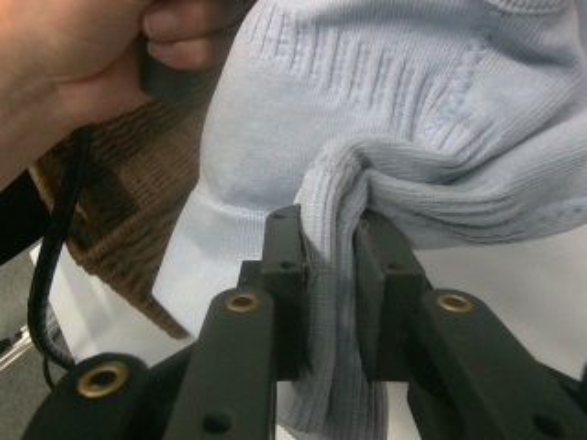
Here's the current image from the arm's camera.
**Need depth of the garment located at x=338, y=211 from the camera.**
approx. 0.096 m

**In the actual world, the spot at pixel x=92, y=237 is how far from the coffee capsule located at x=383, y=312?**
not in frame

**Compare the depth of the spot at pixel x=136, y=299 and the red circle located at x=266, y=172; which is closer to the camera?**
not in this picture

